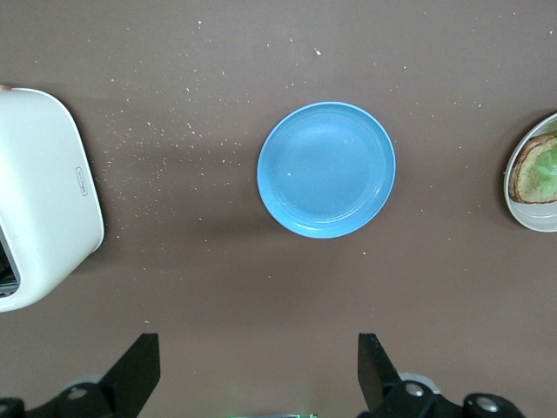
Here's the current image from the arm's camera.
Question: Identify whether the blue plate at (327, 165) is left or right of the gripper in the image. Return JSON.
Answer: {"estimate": "right"}

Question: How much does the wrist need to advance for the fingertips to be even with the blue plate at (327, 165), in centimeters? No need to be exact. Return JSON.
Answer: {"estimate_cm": 34}

